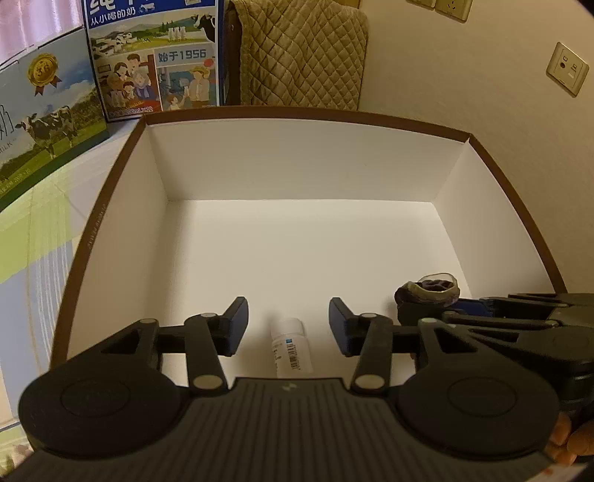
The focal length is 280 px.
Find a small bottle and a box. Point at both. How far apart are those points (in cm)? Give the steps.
Small bottle: pixel (290, 347), depth ~ 19.5 cm
Box: pixel (297, 167), depth ~ 27.7 cm
Gap in the image plane ~ 15.3 cm
Depth gap = 27.7 - 19.5 = 8.2 cm
Total distance = sqrt(gap in the image plane**2 + depth gap**2) = sqrt(15.3**2 + 8.2**2) = 17.4 cm
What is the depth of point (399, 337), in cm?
8.8
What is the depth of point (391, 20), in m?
0.525
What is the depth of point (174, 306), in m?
0.229
